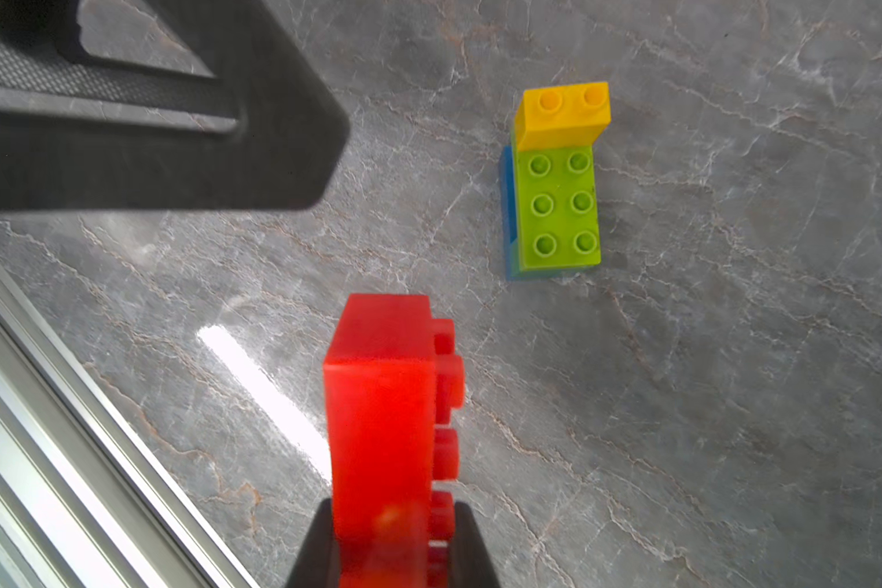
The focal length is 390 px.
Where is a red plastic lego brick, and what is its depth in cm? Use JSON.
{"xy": [394, 378], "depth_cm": 6.9}
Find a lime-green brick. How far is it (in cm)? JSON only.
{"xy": [556, 197], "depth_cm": 16.7}
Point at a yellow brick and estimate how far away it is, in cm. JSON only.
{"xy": [563, 117], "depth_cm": 15.1}
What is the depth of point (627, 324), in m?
0.207
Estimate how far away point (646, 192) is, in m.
0.209
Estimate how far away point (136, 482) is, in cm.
23.7
